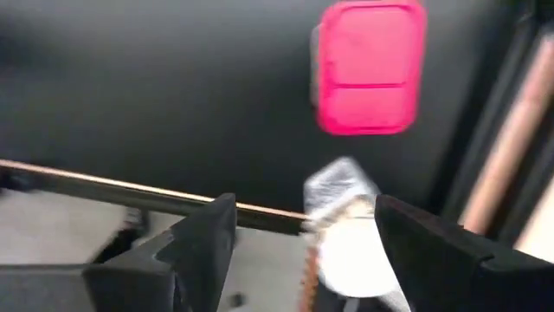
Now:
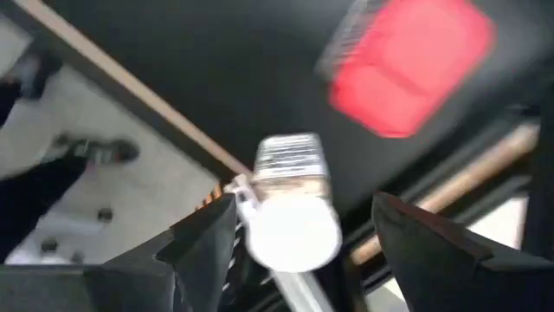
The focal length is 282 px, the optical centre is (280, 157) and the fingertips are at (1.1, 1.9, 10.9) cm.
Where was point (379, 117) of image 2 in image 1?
[373, 124]
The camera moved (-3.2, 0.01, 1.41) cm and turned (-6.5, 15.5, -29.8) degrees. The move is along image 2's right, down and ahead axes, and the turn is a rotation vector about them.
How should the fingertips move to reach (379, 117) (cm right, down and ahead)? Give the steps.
In image 1: (373, 124)
Lens distortion: small
Without the rotation = (373, 124) rotated by (6.5, -15.5, 29.8) degrees = (309, 125)
Disparity in x = 309 − 379 = -70 px
Pixels from centre = 309 − 280 = 29 px
Depth = (focal length × move right − pixels from centre × move ahead) ÷ disparity = (282 × (-3.2) − 29 × 1.41) ÷ (-70) = (-902.4 − 40.89) ÷ (-70) = -943.29 ÷ (-70) = 13.5 cm
Right of the camera = (x − centre x) × depth ÷ focal length = (379 − 280) × 13.5 ÷ 282 = 4.7 cm
Down from the camera = (y − centre y) × depth ÷ focal length = (117 − 157) × 13.5 ÷ 282 = -1.9 cm
From the fingertips = (right, down, depth) − fingertips = (4.7, -1.9, 13.5) − (1.1, 1.9, 10.9) = (3.6, -3.8, 2.6) cm
Between the fingers? no
